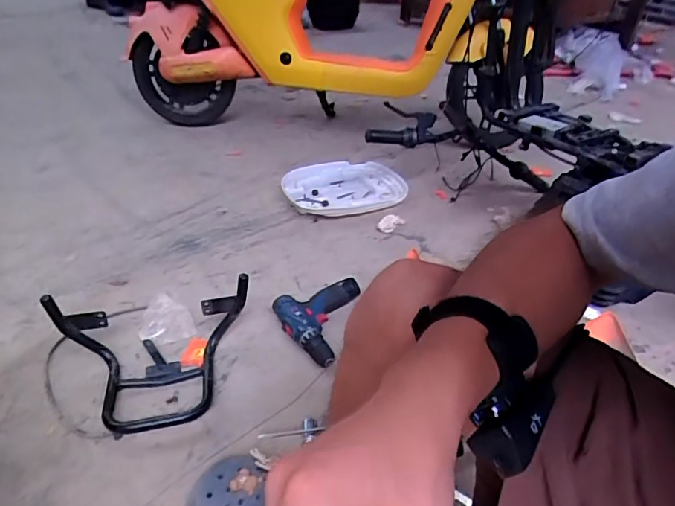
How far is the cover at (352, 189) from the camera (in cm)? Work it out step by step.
Edge pixels: (285, 195), (405, 181)
Actual size ≈ 36.5 cm
Size in pixels = √((405 - 285)² + (195 - 181)²) = 121 px
Focal length ≈ 470 px
Distance = focal length × actual size / size in pixels = 470 × 36.5 / 121 = 141.8 cm
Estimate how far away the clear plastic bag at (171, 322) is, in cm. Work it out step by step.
Edge pixels: (138, 330), (196, 330)
Actual size ≈ 11.9 cm
Size in pixels = 196 - 138 = 58 px
Distance = focal length × actual size / size in pixels = 470 × 11.9 / 58 = 96.4 cm
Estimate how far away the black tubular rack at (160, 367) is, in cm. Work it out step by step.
Edge pixels: (40, 301), (246, 301)
Actual size ≈ 34.7 cm
Size in pixels = 246 - 40 = 206 px
Distance = focal length × actual size / size in pixels = 470 × 34.7 / 206 = 79.2 cm
